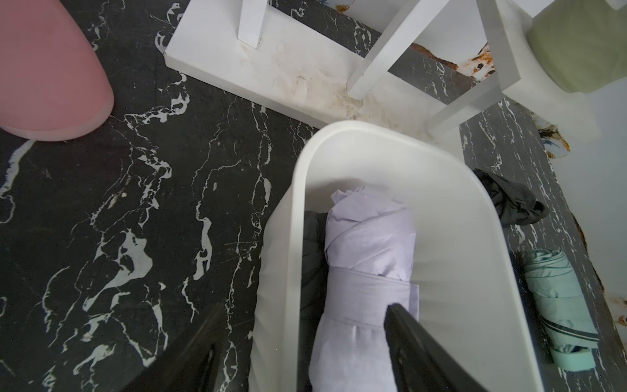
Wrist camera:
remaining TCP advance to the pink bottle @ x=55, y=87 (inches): 3.9
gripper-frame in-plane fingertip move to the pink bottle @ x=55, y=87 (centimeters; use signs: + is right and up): -17.0, 8.0
